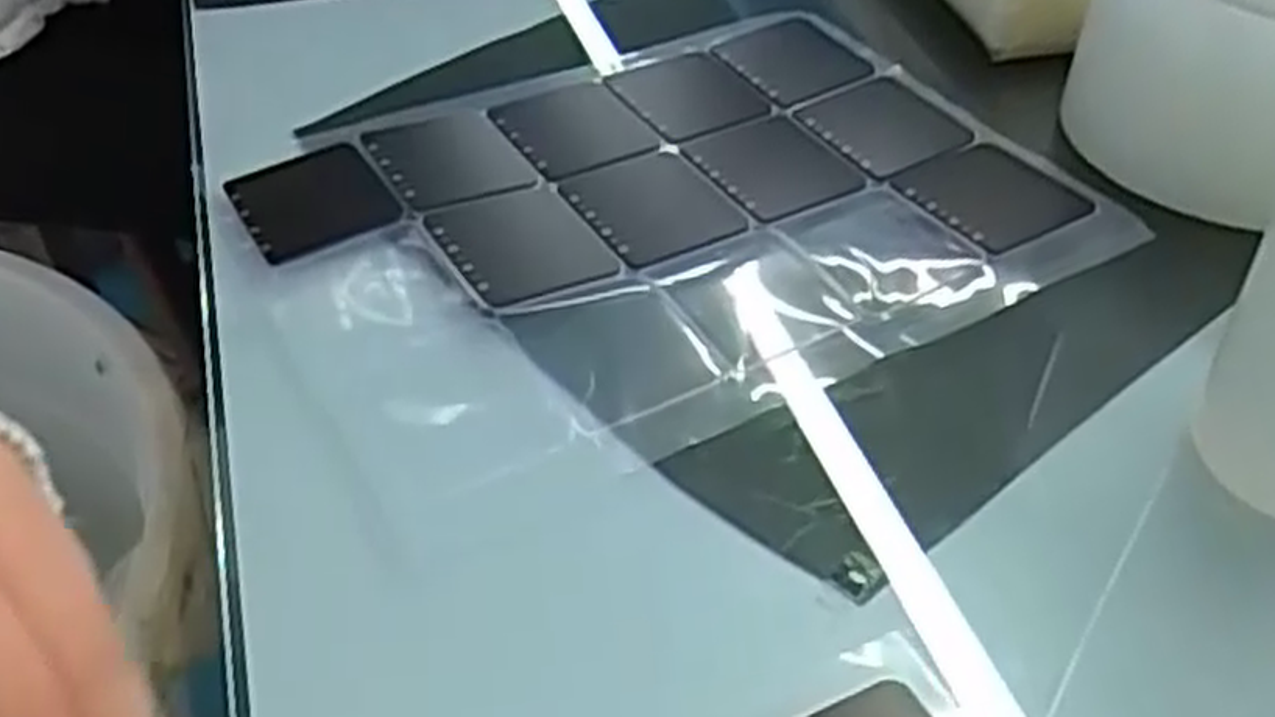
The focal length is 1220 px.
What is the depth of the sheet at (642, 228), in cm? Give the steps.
Edge pixels: (229, 188), (1148, 240)
Actual size ≈ 32.5 cm
Size in the image = √((1148 − 229)² + (240 − 188)²) = 920 px
Distance = focal length × actual size ÷ size in the image = 1220 × 32.5 ÷ 920 = 43.1 cm
